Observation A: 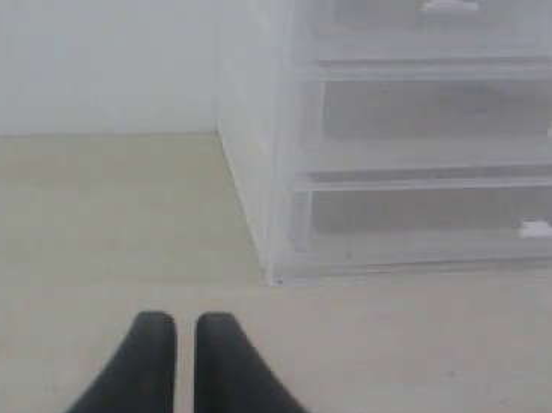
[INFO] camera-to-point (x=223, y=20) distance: 62.5 cm.
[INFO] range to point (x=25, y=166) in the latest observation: 60.5 cm.
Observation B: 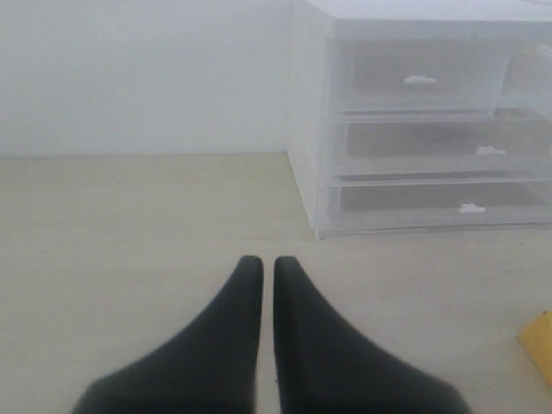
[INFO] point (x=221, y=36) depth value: 59.4 cm.
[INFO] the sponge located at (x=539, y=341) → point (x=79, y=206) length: 50.4 cm.
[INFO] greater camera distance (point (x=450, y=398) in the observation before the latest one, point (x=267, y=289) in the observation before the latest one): Point (x=267, y=289) in the observation before the latest one.
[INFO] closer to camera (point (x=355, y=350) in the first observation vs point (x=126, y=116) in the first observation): Point (x=355, y=350) in the first observation.
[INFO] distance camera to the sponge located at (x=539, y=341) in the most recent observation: 33.5 cm.
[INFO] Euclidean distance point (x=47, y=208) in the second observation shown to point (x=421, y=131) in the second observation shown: 45.2 cm.
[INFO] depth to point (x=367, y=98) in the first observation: 45.3 cm.
